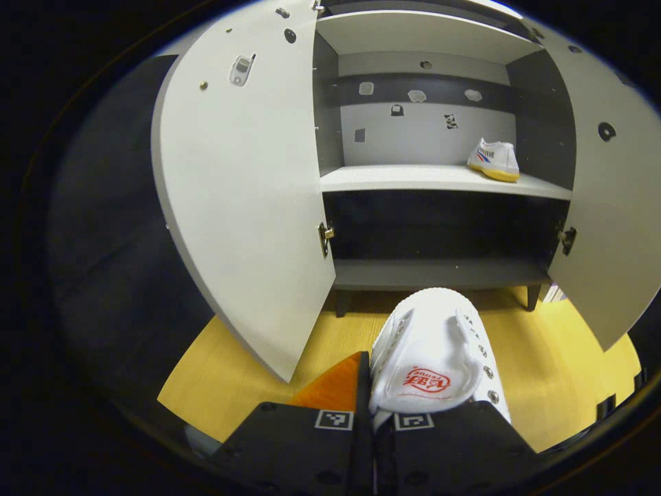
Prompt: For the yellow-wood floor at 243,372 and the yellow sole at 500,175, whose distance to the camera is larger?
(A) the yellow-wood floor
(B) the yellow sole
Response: (A)

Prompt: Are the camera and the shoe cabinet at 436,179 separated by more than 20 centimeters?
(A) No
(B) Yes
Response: (B)

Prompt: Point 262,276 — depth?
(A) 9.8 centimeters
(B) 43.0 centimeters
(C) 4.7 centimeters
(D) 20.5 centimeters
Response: (D)

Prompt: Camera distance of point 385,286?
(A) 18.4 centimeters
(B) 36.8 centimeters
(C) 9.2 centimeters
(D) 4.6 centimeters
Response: (B)

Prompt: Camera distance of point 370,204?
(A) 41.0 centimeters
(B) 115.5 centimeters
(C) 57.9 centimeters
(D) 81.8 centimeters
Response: (C)

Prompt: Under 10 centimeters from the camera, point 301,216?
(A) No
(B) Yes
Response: (A)

